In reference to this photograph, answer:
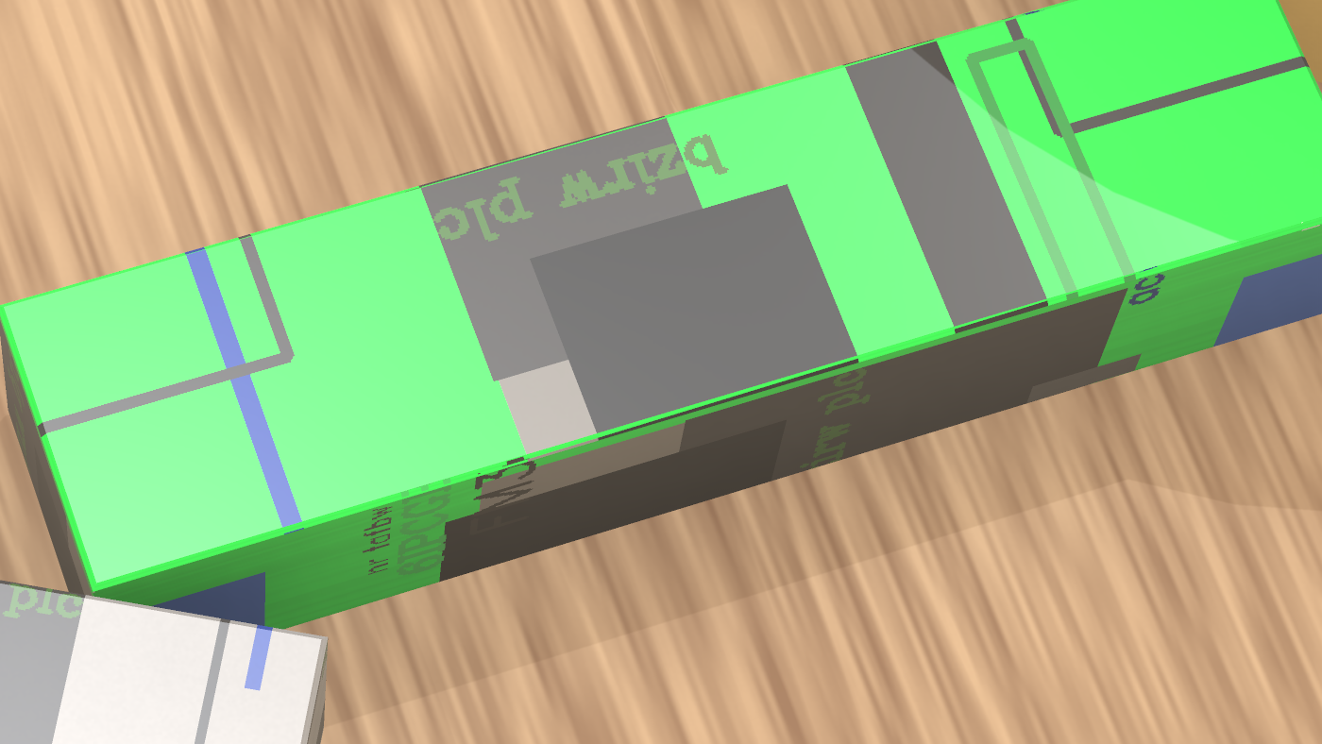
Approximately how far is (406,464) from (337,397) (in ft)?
0.046

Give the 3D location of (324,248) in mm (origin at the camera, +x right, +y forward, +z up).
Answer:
(-48, 688, 18)

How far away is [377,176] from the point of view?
0.736 m

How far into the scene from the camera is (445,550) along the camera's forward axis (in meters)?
0.697

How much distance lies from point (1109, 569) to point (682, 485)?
0.066m

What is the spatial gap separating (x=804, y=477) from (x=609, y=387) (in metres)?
0.050

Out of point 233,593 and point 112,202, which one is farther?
point 112,202

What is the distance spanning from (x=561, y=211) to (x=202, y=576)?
0.075 metres

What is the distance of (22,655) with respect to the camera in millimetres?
659

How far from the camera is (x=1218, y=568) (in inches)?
28.34

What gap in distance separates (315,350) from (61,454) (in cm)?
3.9

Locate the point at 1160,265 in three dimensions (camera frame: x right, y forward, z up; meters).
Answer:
(0.073, 0.698, 0.015)

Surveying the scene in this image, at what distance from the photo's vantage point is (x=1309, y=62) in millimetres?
752

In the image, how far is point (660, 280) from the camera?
69.0cm

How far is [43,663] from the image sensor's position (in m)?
0.658

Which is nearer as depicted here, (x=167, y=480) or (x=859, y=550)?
(x=167, y=480)

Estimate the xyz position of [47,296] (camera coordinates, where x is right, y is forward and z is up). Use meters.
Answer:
(-0.087, 0.681, 0.011)

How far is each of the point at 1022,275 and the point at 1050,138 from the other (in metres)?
0.023

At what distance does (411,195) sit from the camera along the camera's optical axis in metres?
0.693

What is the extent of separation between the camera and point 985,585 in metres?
0.716

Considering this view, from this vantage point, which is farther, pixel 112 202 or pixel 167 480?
pixel 112 202
